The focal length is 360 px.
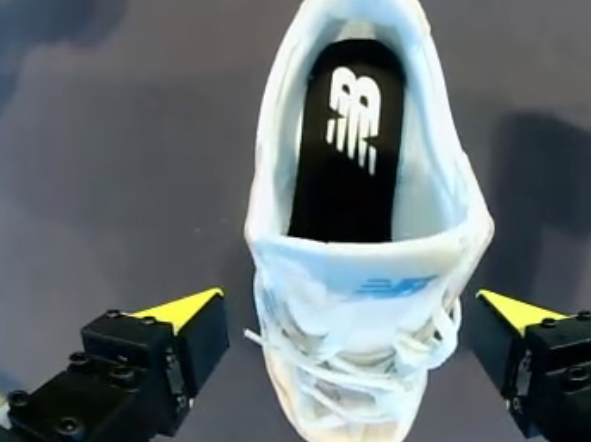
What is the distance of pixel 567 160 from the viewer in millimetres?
221

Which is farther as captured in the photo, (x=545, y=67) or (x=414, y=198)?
(x=545, y=67)

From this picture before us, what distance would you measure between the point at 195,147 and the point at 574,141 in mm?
291

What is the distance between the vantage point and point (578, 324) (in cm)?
6.8

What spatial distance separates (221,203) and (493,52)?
230 millimetres

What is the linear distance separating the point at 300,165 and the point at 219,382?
0.180 metres

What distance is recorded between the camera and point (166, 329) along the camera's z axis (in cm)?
8.2

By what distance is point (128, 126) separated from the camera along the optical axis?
0.252 metres

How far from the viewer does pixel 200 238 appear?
0.252m

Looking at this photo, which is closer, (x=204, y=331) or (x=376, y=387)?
(x=204, y=331)

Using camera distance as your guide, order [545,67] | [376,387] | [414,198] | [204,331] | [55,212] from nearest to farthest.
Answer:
[204,331] < [376,387] < [414,198] < [545,67] < [55,212]

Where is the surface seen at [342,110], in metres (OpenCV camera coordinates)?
(0.024, -0.059, 0.187)

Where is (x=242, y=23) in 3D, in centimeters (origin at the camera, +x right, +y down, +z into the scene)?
(-4.4, -14.3, 23.8)

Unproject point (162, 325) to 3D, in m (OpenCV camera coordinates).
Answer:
(-0.033, 0.027, 0.084)

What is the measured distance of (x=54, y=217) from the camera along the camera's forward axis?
266 millimetres

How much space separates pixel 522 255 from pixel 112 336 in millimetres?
261

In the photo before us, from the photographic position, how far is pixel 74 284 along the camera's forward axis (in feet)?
0.880

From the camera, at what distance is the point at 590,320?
0.068 meters

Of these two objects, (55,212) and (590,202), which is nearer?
(590,202)

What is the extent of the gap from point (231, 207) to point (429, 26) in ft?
0.637

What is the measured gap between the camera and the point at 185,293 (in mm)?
257

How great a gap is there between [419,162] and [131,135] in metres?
0.208

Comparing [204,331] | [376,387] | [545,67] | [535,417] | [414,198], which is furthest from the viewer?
[545,67]
